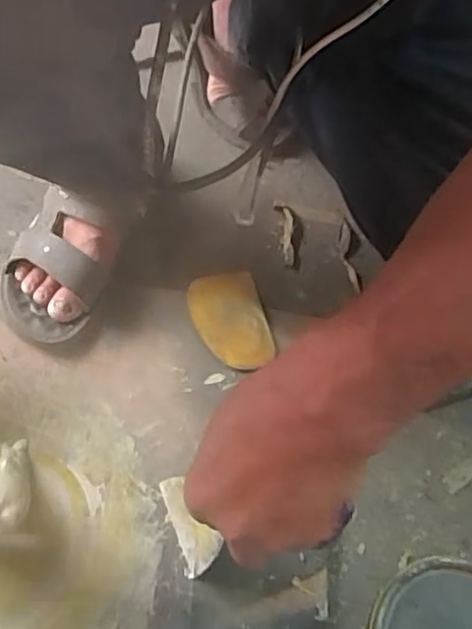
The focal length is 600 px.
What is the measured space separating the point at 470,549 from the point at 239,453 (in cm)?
31.3

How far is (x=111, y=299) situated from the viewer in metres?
0.566

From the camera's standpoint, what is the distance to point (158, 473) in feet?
1.635

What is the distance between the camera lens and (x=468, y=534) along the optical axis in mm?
520

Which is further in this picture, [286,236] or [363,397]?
[286,236]

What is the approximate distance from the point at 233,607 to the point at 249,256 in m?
0.326

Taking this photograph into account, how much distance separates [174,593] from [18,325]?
0.851 ft

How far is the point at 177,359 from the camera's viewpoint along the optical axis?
21.52 inches

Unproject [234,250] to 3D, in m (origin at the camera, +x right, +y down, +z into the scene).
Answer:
(-0.004, -0.065, 0.625)

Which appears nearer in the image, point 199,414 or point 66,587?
point 66,587

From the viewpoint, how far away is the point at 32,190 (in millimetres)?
614

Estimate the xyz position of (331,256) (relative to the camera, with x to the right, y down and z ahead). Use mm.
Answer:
(94, -58, 623)

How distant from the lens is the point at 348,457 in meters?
0.288

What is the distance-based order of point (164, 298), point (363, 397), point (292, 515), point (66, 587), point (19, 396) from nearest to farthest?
point (363, 397) < point (292, 515) < point (66, 587) < point (19, 396) < point (164, 298)

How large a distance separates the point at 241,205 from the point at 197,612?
1.271 feet

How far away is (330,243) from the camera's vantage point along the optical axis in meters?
0.626

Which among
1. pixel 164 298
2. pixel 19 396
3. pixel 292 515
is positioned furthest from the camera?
pixel 164 298

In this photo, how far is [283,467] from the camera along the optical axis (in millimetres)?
291

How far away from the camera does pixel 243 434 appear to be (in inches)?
11.73

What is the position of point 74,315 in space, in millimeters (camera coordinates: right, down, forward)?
(-148, 1, 535)

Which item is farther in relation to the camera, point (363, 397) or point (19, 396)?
point (19, 396)

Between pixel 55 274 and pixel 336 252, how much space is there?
28.1 centimetres

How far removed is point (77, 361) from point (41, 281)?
81 millimetres
